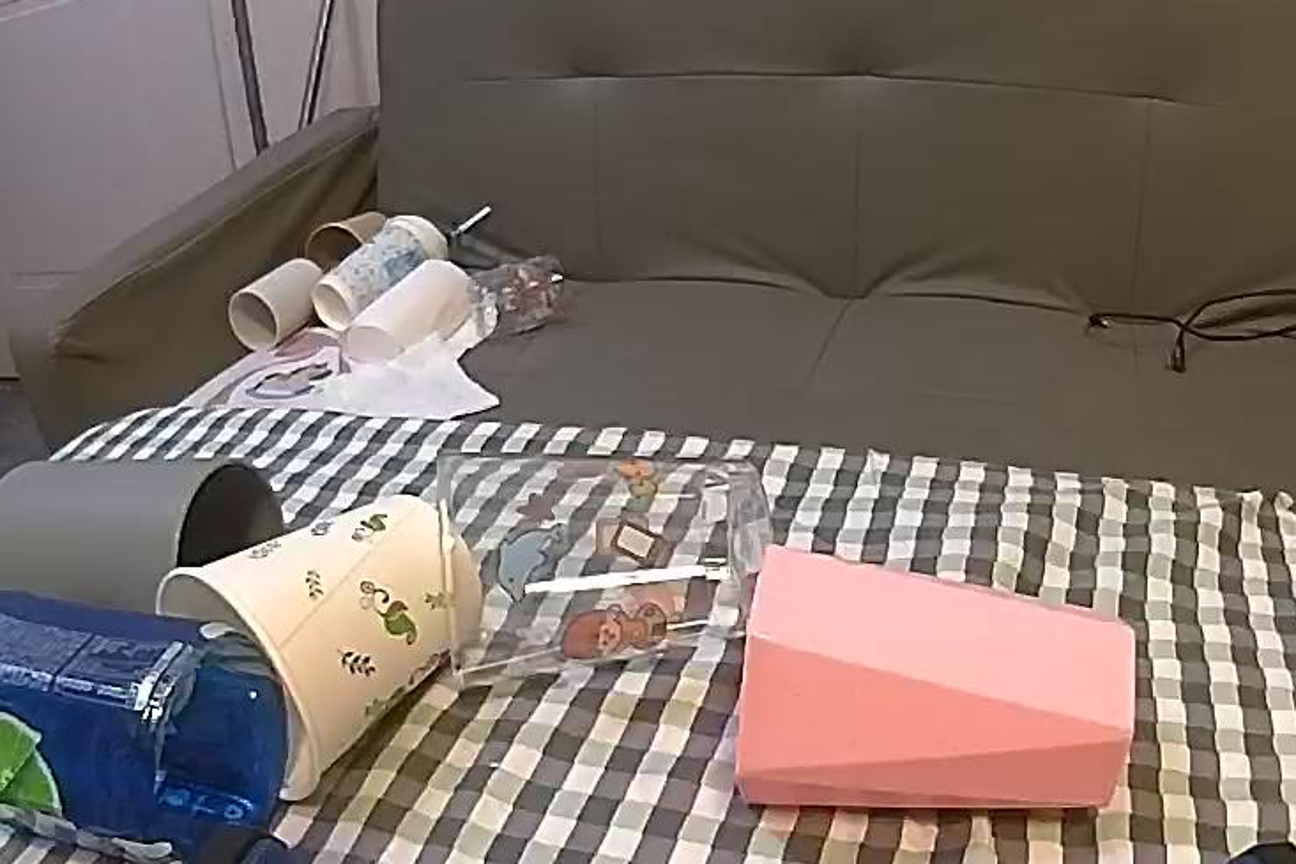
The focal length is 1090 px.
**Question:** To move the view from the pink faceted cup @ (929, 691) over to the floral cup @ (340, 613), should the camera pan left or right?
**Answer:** left

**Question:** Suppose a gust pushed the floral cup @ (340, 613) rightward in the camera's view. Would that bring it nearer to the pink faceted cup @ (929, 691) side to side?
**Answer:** yes

